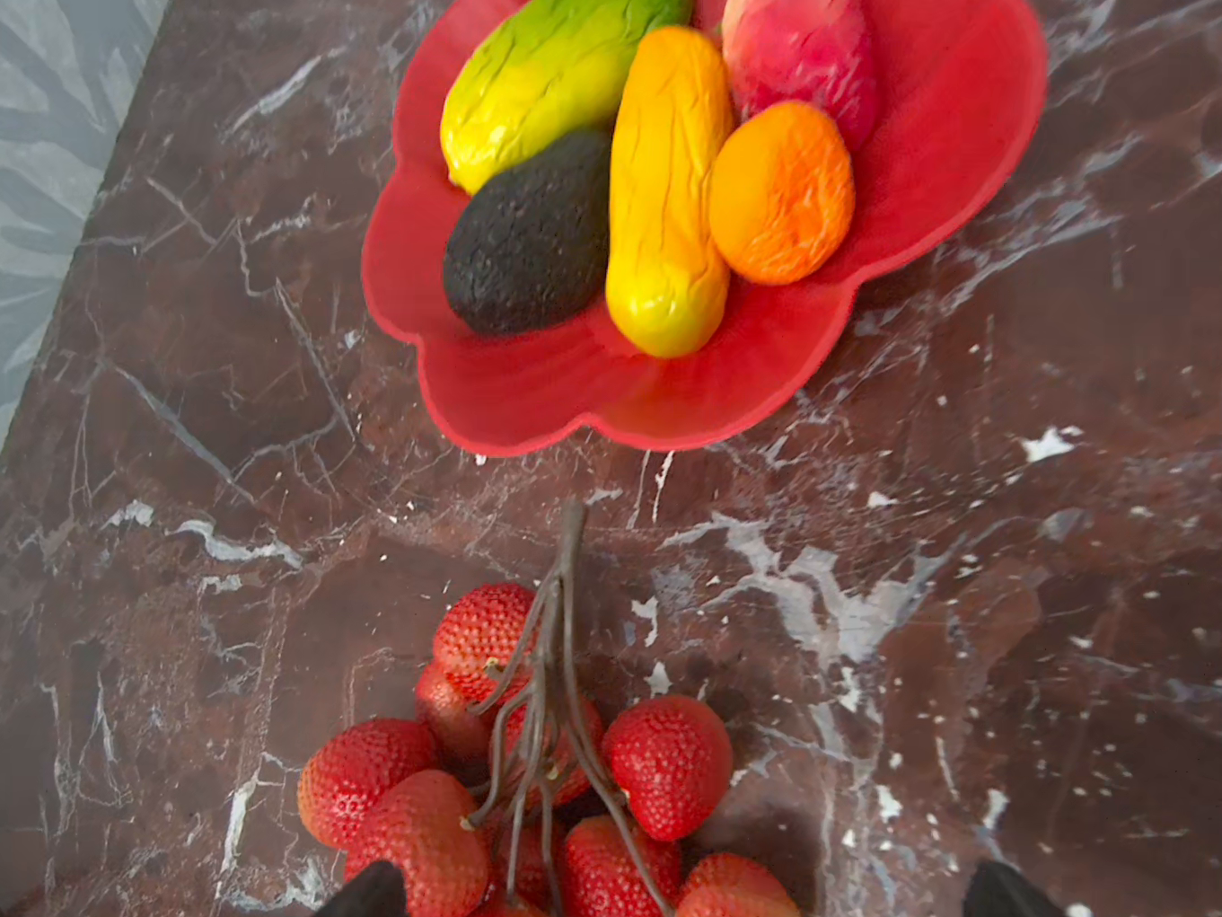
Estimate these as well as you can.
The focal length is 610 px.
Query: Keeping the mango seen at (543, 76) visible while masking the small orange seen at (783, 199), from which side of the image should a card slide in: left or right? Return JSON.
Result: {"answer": "right"}
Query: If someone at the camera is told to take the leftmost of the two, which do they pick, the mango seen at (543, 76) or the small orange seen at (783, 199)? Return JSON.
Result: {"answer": "the mango"}
